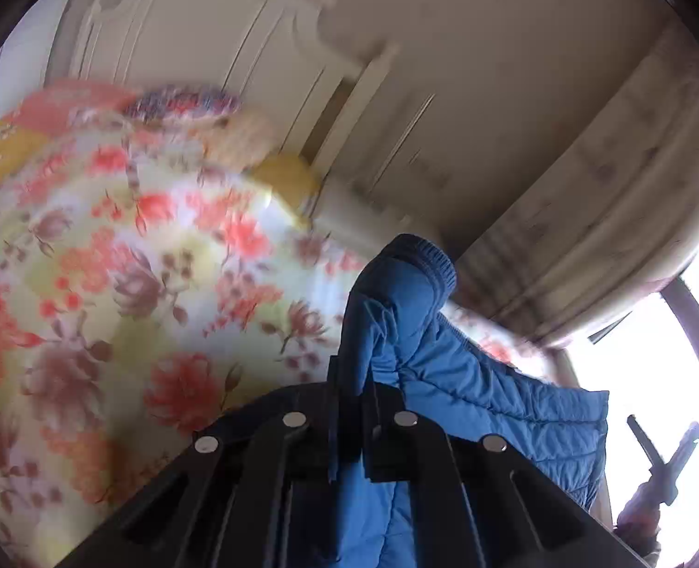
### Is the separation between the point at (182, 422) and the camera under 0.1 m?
No

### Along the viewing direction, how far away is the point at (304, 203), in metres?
0.825 m

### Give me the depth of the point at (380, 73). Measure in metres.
0.776 m

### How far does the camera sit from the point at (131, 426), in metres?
0.156 m

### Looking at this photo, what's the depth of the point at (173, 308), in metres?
0.237 m

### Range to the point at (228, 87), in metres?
0.802 m

